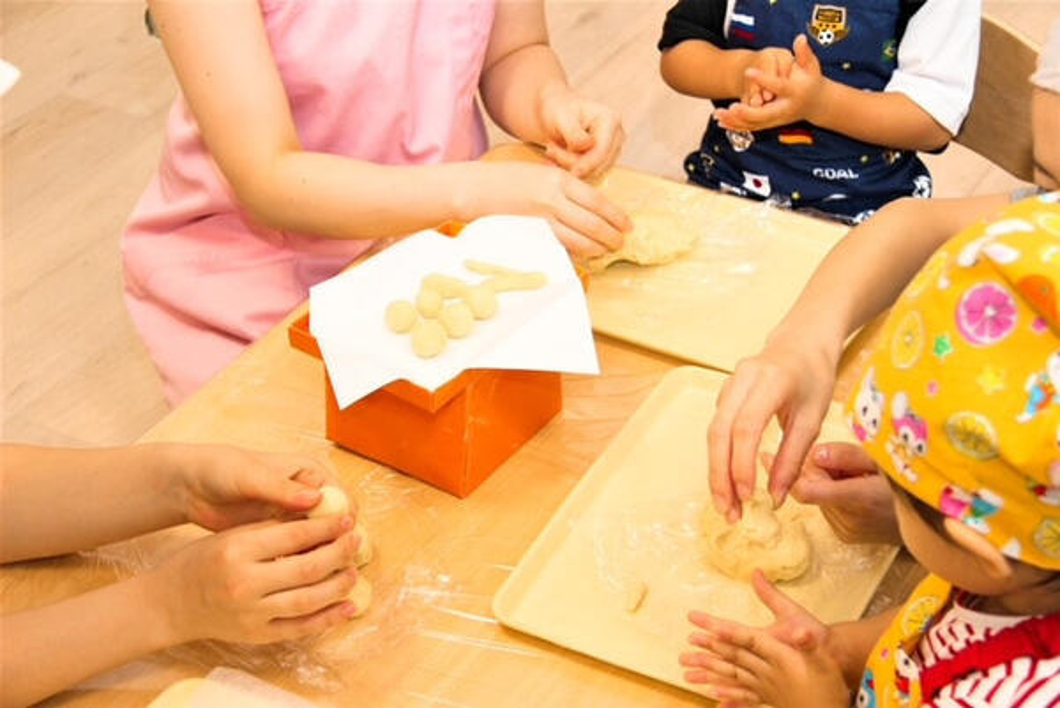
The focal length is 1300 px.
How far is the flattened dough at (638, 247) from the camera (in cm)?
127.3
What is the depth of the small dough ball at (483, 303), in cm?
106.8
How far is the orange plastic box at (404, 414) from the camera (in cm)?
105.9
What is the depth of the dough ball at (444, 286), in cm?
108.2
